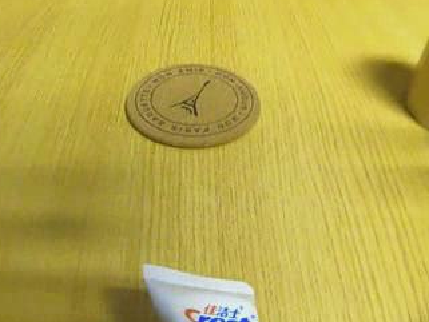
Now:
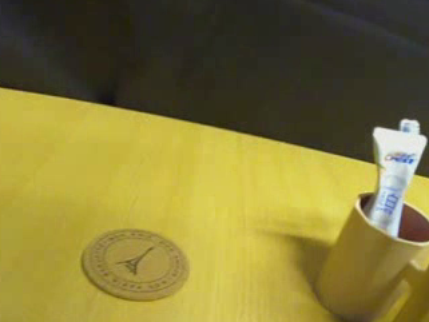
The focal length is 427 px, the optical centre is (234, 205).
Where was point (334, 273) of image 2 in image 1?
[428, 90]
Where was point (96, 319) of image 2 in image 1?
[164, 179]
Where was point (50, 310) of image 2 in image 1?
[105, 178]
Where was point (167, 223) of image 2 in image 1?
[217, 53]
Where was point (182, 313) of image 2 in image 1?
[266, 152]
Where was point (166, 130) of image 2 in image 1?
out of view
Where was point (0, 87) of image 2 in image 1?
out of view
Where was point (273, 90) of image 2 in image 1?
out of view
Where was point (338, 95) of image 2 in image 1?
out of view
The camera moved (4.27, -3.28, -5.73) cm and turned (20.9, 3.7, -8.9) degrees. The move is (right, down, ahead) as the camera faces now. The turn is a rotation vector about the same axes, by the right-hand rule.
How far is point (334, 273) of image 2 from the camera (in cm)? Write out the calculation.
Same point in image 1: (428, 90)
Lens distortion: too large to triangulate
Depth by eye ≈ 36.1 cm
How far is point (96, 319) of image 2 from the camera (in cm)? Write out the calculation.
Same point in image 1: (164, 179)
Lens distortion: too large to triangulate
Depth by eye ≈ 30.0 cm
